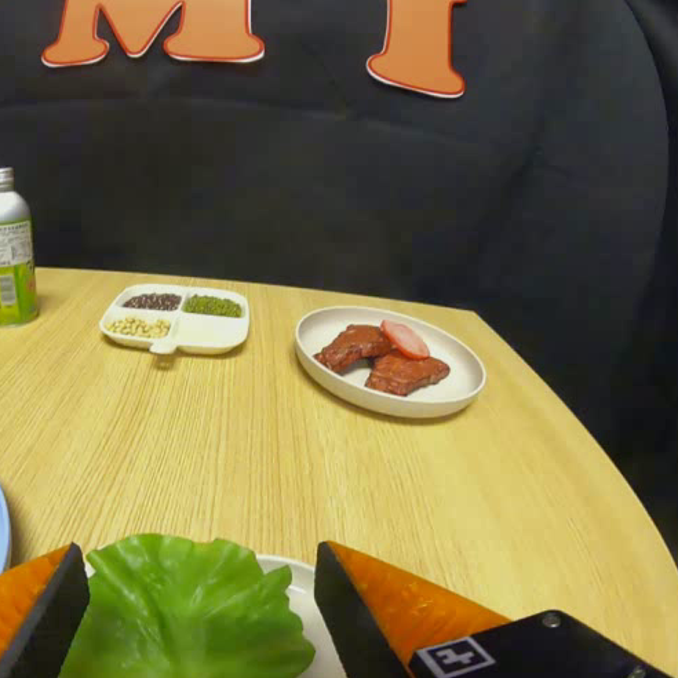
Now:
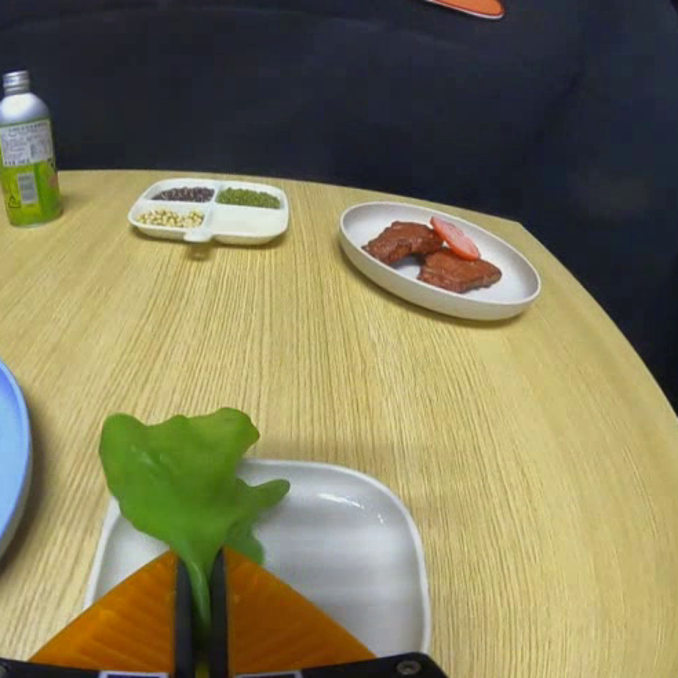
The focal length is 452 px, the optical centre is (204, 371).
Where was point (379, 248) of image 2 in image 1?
[331, 355]
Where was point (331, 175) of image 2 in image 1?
[293, 274]
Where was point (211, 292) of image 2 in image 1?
[174, 401]
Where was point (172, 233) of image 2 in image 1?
[140, 343]
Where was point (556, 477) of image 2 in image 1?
[494, 557]
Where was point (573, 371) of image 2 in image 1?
[518, 456]
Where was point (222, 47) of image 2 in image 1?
[194, 149]
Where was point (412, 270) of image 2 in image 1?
[362, 374]
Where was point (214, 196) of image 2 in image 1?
[180, 304]
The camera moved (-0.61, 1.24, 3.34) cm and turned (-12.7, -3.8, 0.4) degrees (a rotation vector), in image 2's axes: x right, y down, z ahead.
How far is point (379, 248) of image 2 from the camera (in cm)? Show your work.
Match in image 1: (331, 355)
Lens distortion: too large to triangulate
Depth by eye ~ 36.4 cm
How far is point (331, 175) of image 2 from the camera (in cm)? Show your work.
Match in image 1: (293, 274)
Lens distortion: too large to triangulate
Depth by eye ~ 61.0 cm
